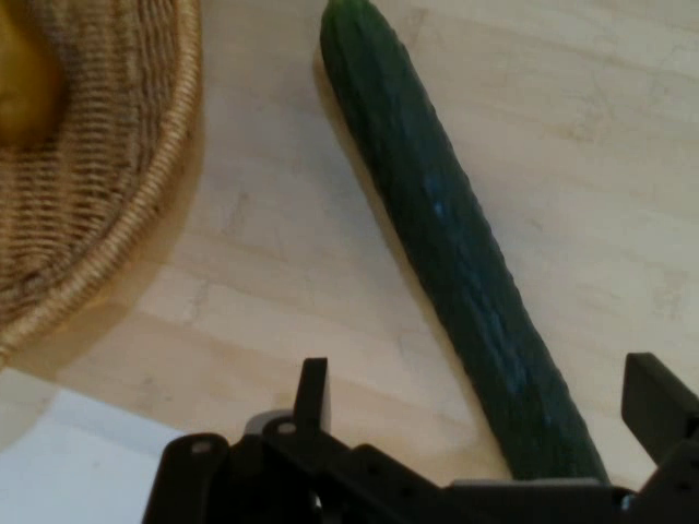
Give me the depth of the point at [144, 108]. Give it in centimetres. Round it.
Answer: That's 32 centimetres.
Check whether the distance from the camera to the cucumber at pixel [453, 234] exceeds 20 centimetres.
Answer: yes
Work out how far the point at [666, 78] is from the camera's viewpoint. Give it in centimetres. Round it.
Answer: It's roughly 31 centimetres from the lens.
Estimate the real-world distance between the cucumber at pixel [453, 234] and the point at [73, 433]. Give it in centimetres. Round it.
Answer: Approximately 20 centimetres.
